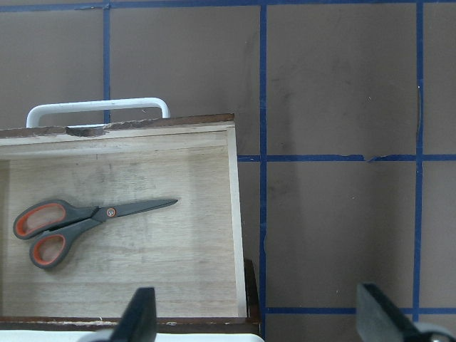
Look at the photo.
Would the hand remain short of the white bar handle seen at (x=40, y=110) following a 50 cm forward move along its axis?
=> no
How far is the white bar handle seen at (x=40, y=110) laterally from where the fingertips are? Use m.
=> For the white bar handle seen at (x=40, y=110): 0.232 m left.
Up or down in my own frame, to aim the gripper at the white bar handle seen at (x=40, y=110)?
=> In gripper coordinates, pointing straight at the white bar handle seen at (x=40, y=110) requires the gripper to move up.
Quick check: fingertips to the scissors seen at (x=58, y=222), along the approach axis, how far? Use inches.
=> Roughly 8.9 in ahead of the tips.
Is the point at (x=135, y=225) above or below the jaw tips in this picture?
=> In the picture, the point at (x=135, y=225) is above the jaw tips.
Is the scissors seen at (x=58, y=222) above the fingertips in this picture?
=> Yes.
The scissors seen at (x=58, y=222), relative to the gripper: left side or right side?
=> It's left for the scissors seen at (x=58, y=222).
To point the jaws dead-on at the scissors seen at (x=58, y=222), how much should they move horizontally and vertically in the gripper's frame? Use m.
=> To line the gripper up with the scissors seen at (x=58, y=222) in its own frame, it should move 0.217 m left and 0.026 m down.
